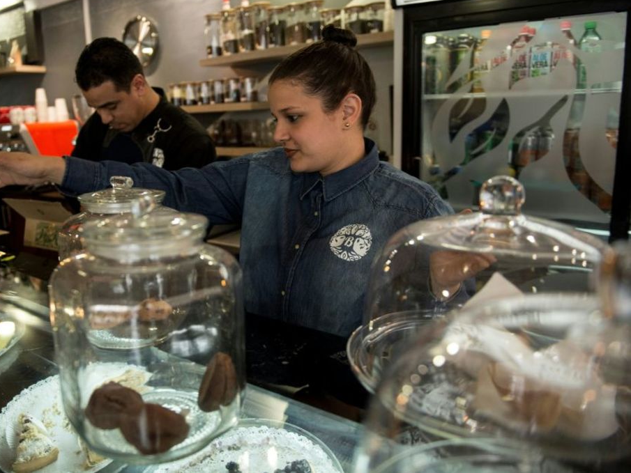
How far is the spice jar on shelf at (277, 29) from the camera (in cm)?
355.9
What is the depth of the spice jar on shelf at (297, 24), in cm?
348.0
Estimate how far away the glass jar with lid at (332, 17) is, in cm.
333.6
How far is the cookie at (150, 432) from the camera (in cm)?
58.3
